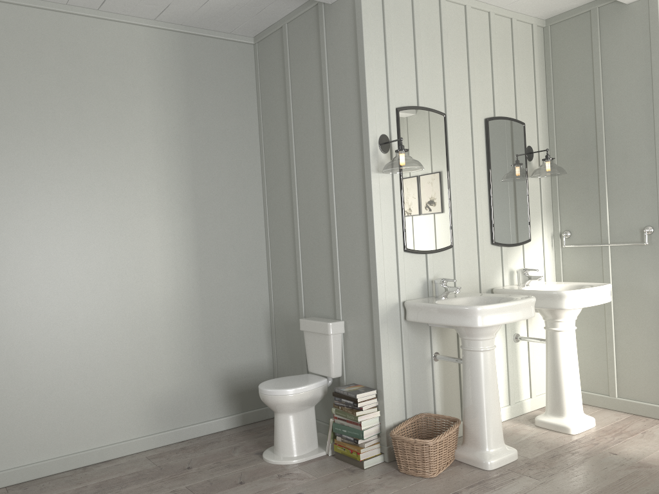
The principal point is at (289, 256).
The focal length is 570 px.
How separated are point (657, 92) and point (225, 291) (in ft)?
10.0

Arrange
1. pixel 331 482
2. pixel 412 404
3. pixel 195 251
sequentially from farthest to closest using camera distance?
1. pixel 195 251
2. pixel 412 404
3. pixel 331 482

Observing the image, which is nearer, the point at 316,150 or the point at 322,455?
the point at 322,455

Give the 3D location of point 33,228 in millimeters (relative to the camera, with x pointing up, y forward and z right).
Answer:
(158, 3301, -1485)

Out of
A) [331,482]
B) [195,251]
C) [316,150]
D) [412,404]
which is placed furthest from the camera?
[195,251]

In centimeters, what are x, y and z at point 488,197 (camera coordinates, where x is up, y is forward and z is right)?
(38, 377, 132)

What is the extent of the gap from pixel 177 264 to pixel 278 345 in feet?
3.12

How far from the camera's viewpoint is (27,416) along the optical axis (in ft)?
10.7

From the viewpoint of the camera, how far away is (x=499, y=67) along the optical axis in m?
3.86

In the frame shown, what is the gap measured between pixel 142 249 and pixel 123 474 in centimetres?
136

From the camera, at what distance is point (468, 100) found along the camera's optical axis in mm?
3671

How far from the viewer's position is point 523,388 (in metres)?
3.94

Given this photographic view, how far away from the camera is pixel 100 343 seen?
3.50 meters

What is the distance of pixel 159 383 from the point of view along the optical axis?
370cm

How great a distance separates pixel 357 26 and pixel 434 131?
0.77m

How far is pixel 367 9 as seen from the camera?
10.4ft

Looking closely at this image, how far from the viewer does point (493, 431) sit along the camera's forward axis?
10.2 ft

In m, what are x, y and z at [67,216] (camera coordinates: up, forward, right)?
(0.24, 3.40, -1.33)

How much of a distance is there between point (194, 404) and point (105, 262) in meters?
1.13

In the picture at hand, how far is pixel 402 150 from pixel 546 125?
167 cm

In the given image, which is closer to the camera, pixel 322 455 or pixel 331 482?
pixel 331 482

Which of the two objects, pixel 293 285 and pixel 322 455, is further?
pixel 293 285

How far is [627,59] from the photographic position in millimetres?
3691
